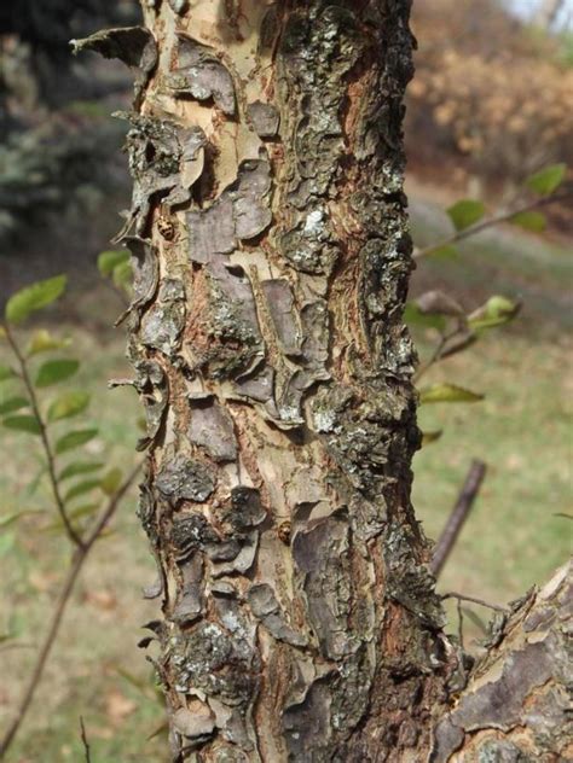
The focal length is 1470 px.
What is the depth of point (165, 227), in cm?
43.4
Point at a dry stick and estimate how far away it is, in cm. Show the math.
Pixel: (458, 516)
Opposite edges: (434, 576), (482, 461)
Span in the image = √((482 - 434)² + (576 - 461)²) = 125 px
Real span ≈ 5.0 cm
Distance = focal length × real span / span in the image = 1470 × 5.0 / 125 = 58.8 cm
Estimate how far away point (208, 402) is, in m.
0.434
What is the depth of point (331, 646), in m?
0.426
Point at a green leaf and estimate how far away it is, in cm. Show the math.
Pixel: (447, 395)
Opposite edges: (420, 394), (482, 396)
Span in the image = √((482 - 420)² + (396 - 394)²) = 62 px
Real span ≈ 2.5 cm
Distance = focal length × real span / span in the image = 1470 × 2.5 / 62 = 59.3 cm
